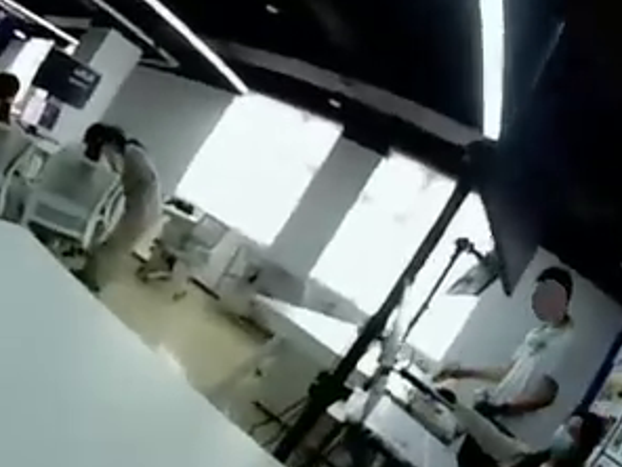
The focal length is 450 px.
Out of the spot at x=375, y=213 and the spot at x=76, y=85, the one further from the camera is the spot at x=375, y=213.
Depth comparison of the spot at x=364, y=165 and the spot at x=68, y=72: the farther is the spot at x=364, y=165.
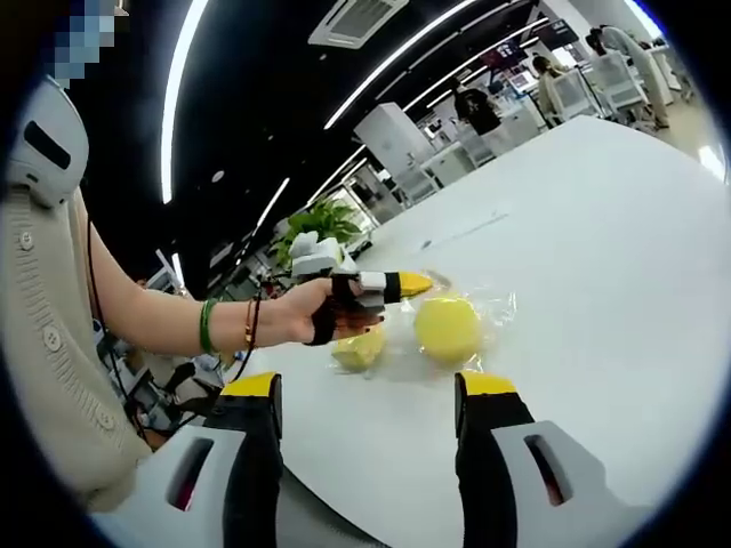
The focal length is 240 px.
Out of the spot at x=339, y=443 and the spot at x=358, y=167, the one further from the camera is the spot at x=358, y=167.
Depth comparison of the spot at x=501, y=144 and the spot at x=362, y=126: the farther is the spot at x=362, y=126.
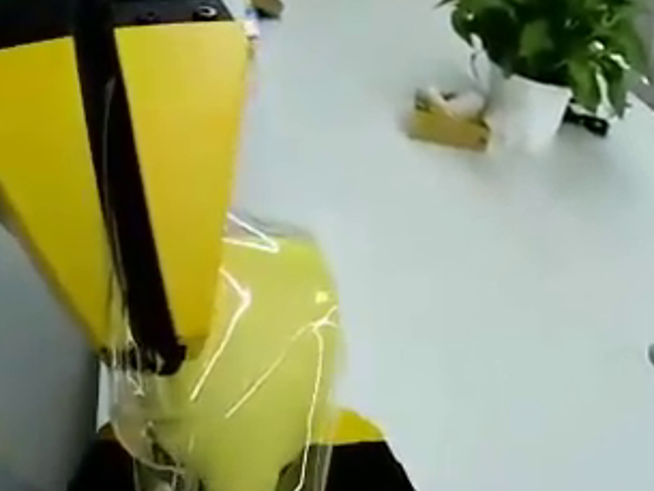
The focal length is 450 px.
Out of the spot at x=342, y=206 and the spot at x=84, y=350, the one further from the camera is the spot at x=342, y=206.
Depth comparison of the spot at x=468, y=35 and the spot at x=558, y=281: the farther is the spot at x=468, y=35.
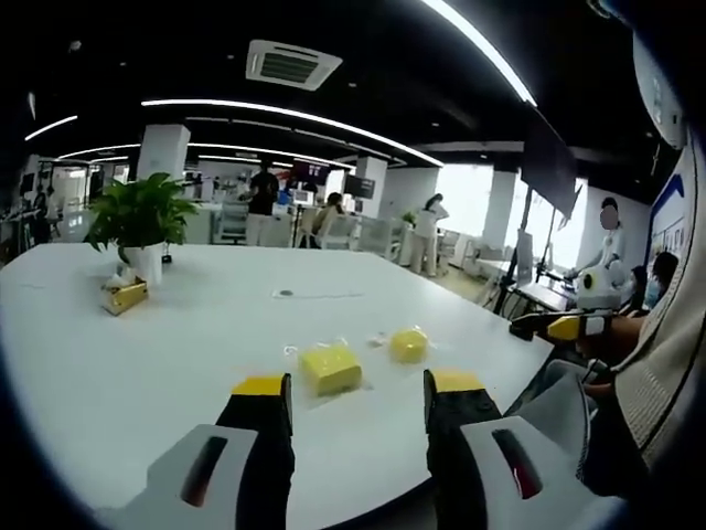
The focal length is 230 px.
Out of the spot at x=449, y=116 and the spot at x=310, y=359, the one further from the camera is the spot at x=449, y=116.
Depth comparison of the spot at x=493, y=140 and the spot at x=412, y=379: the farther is the spot at x=493, y=140.
